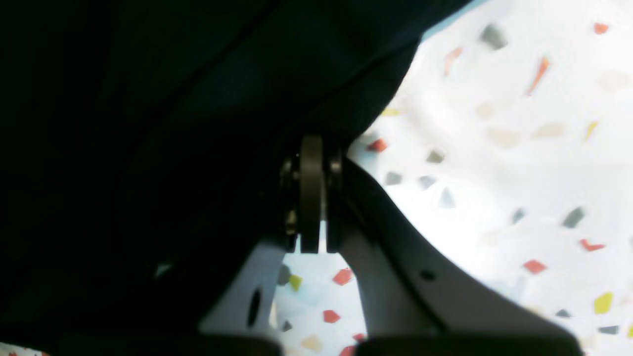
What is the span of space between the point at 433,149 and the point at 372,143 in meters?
0.025

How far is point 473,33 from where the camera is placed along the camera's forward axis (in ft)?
0.326

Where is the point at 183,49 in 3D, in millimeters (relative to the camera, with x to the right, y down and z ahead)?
(-53, -52, 108)

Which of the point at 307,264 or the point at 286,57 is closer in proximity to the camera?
the point at 286,57

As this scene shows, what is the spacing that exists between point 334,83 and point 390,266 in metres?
0.073

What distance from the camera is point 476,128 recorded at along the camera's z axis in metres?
0.108

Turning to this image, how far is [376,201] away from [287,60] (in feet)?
0.213

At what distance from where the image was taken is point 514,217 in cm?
11.5

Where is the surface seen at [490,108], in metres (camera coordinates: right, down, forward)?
(0.068, -0.027, 0.105)

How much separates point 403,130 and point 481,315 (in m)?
0.078

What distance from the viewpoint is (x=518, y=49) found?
0.323 feet

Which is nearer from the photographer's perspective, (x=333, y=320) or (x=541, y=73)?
(x=541, y=73)

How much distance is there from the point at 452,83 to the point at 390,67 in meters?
0.025

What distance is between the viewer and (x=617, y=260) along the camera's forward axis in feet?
0.377

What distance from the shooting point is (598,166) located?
0.106 m

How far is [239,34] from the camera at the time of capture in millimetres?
105

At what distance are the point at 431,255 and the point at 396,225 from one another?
0.012 m

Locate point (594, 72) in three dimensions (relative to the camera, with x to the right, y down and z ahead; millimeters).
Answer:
(102, -39, 97)

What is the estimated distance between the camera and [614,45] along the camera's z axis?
0.094 metres

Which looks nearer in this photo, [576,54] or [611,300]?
[576,54]

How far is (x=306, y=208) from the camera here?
9.3 centimetres
